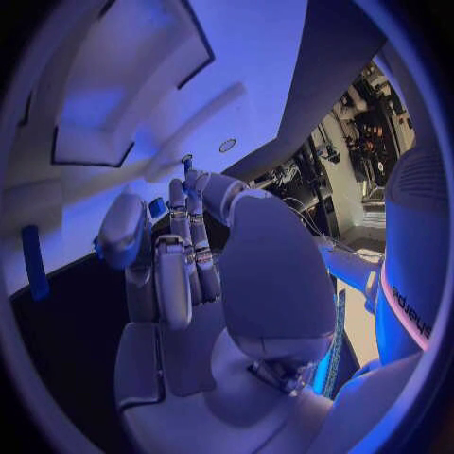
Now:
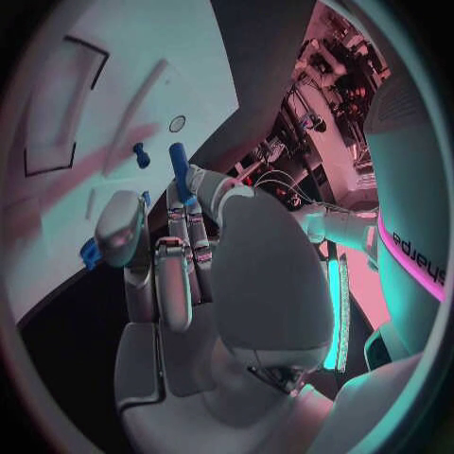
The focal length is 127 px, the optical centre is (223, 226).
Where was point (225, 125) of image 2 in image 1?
[259, 150]
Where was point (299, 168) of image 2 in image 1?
[309, 195]
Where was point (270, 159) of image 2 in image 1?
[282, 180]
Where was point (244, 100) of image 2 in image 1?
[283, 132]
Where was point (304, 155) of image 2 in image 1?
[318, 186]
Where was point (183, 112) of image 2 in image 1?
[235, 136]
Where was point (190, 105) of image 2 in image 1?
[242, 131]
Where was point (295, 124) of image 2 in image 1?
[313, 153]
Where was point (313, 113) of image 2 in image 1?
[330, 144]
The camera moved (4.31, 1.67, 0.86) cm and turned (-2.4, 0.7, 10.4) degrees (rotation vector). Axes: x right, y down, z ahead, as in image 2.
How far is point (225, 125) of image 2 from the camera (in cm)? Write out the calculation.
Match in image 1: (259, 150)
Lens distortion: too large to triangulate
Depth by eye: about 22.5 cm
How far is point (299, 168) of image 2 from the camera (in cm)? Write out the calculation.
Match in image 1: (309, 195)
Lens distortion: too large to triangulate
Depth by eye: about 123.1 cm
